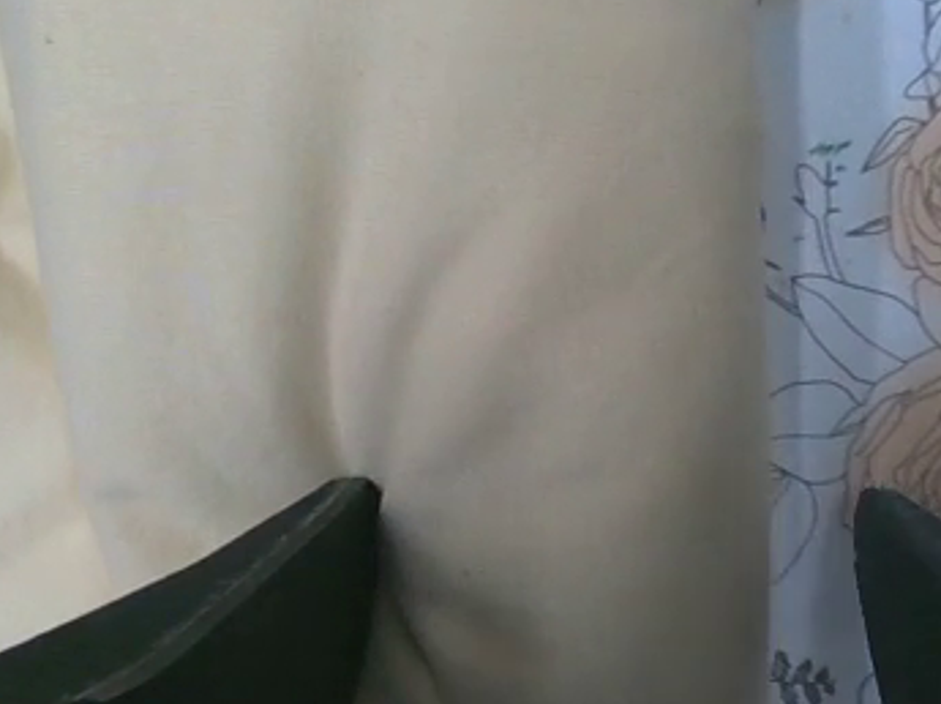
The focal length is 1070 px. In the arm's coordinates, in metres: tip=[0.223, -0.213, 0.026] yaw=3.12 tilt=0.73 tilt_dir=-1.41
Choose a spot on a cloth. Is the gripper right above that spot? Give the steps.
Cloth: at (268, 85)
Going straight down, the gripper lands at: (615, 510)
Error right in the picture ≈ -0.045 m
Error up in the picture ≈ 0.057 m
Picture right, in the arm's axes = (cos(yaw), sin(yaw)) = (cos(3.12), sin(3.12)) = (-1.000, 0.022)
Picture up, in the arm's axes = (-sin(yaw), cos(yaw)) = (-0.022, -1.000)
Move = error right × picture right + error up × picture up = -0.045 × (-1.000, 0.022) + 0.057 × (-0.022, -1.000) = (0.044, -0.058) m
Goal = tip + move = (0.223, -0.213) + (0.044, -0.058) = (0.267, -0.271) m
Length of the move = √(0.044² + (-0.058)²) = 0.073 m
Lined up (within 0.02 m)? 0.073 ≥ 0.02, so no
